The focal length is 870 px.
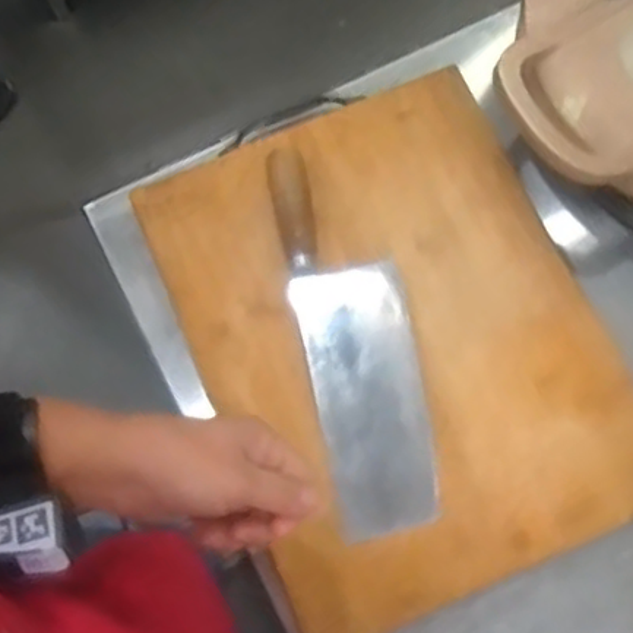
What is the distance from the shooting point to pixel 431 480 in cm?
63.2

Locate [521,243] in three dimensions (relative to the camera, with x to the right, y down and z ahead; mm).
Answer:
(162, -58, 685)

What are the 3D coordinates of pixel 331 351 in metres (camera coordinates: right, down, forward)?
(0.011, 0.027, 0.663)

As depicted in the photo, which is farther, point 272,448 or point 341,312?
point 341,312

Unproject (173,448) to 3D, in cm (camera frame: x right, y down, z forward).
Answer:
(-7.4, 6.8, 45.1)

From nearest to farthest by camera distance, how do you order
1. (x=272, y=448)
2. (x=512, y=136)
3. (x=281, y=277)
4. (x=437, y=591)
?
(x=272, y=448)
(x=437, y=591)
(x=281, y=277)
(x=512, y=136)

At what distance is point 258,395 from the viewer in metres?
0.67

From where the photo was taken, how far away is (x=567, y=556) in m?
0.63

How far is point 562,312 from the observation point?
2.180 ft

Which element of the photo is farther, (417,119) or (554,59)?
(417,119)

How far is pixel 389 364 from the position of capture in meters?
0.65

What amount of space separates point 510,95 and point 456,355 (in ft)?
0.64

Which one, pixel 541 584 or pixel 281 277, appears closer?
pixel 541 584

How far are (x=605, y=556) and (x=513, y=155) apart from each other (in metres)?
0.33

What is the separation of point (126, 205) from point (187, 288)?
0.10m

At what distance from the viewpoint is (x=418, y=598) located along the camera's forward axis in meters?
0.61

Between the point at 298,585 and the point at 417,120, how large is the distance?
391 millimetres

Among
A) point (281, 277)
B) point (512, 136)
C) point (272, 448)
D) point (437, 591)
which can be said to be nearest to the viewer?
point (272, 448)

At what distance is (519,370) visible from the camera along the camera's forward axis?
0.65 meters

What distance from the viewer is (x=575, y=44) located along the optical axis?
2.187ft

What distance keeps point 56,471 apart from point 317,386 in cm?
25.6

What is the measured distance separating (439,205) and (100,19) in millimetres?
1375

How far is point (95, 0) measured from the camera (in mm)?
1825
